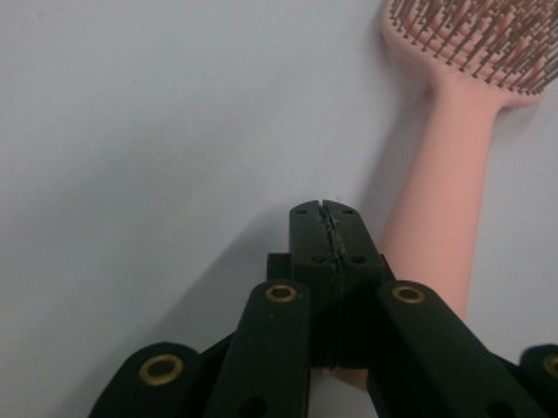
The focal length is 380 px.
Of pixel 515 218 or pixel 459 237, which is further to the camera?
pixel 515 218

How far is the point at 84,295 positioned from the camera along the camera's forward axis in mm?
109

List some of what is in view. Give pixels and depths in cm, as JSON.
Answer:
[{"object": "brush handle", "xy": [443, 194], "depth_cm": 10.1}]

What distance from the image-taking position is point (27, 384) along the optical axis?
10.0 centimetres

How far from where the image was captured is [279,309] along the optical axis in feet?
0.223

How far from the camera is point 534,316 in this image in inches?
4.87

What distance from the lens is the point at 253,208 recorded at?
125mm

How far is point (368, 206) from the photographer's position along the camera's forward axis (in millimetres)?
130

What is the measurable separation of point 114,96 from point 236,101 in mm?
42

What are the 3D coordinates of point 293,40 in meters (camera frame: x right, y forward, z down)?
(0.006, 0.152, -0.068)

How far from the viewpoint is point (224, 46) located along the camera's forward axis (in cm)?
14.7

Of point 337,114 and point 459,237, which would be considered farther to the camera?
point 337,114

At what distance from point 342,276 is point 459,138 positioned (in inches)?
2.45

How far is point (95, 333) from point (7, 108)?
8.1cm

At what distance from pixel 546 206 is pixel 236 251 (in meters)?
0.117

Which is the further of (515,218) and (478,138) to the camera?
(515,218)

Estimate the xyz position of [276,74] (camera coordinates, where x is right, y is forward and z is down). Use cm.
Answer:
(-0.1, 14.6, -5.2)

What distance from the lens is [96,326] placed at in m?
0.107
